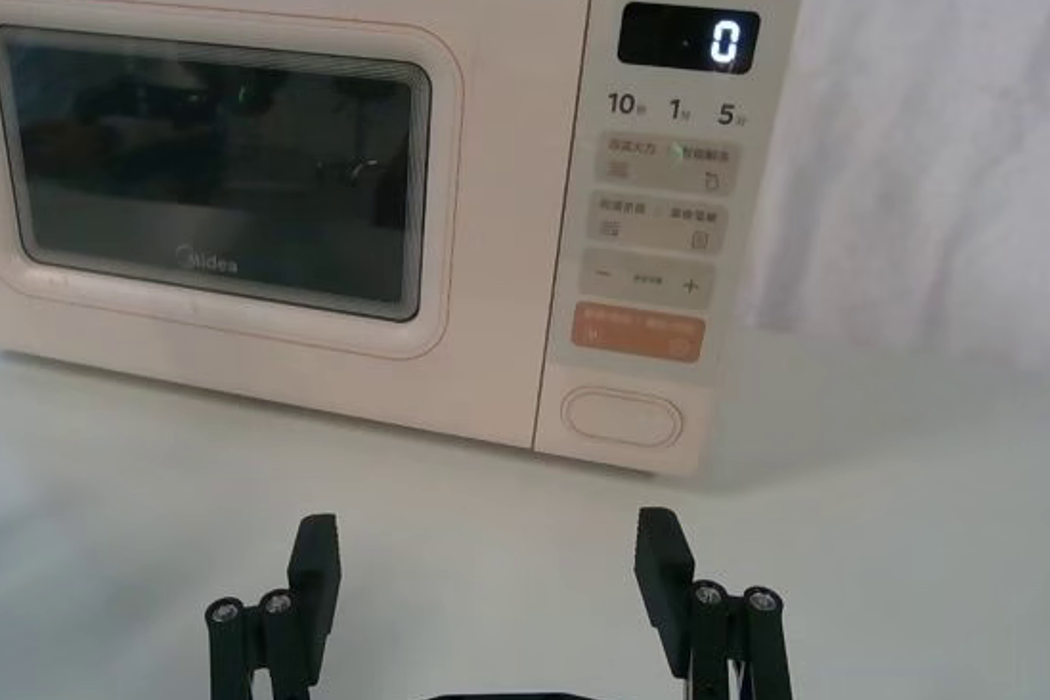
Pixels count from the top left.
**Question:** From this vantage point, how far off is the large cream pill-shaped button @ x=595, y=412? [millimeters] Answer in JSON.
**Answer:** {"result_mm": 370}

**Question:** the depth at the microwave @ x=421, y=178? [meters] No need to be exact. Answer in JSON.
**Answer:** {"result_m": 0.35}

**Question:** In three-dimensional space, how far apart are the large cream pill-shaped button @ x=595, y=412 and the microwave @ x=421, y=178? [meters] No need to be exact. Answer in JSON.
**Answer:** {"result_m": 0.14}

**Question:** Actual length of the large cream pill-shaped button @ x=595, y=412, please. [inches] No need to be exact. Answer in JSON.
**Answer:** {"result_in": 2}

